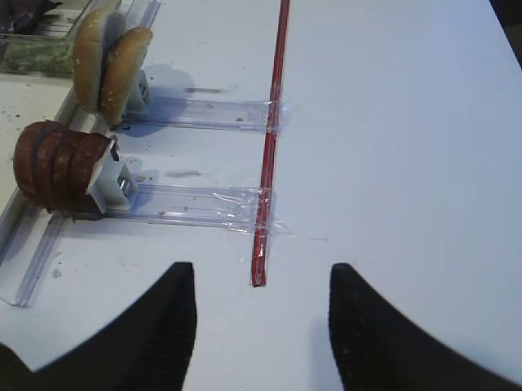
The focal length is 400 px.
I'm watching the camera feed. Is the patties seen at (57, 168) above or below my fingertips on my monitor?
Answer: Above
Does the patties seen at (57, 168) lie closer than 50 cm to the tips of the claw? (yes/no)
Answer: Yes
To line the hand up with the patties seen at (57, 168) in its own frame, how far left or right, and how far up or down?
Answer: Left 14.5 cm, down 2.7 cm
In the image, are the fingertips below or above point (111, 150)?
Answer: Below
